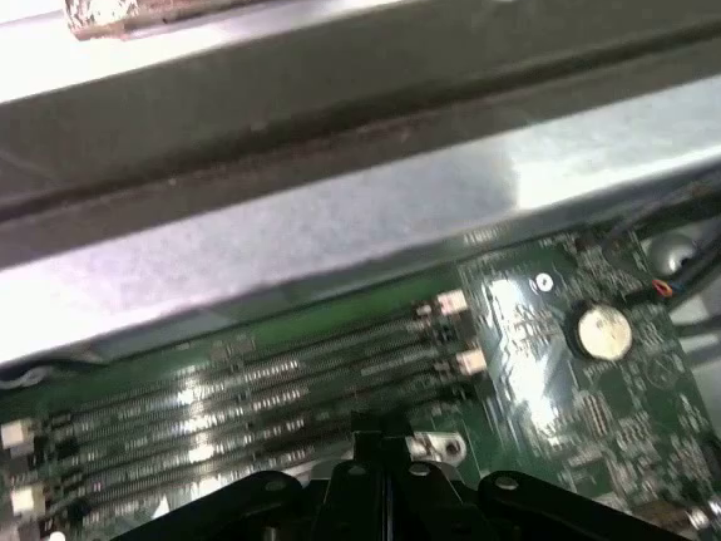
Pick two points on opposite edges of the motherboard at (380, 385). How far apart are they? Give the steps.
Actual size ≈ 24.5 cm
Edge pixels: (35, 387), (694, 385)
Size in pixels = sqrt((694 - 35)^2 + (387 - 385)^2) = 659 px
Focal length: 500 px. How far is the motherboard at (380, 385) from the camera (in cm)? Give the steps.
Distance from the camera = focal length * actual size / size in pixels = 500 * 24.5 / 659 = 18.6 cm
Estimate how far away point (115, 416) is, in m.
0.175
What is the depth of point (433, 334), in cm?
18.1
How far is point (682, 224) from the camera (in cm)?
21.4
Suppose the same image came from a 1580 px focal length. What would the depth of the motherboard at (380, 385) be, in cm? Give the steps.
Distance from the camera = focal length * actual size / size in pixels = 1580 * 24.5 / 659 = 58.7 cm
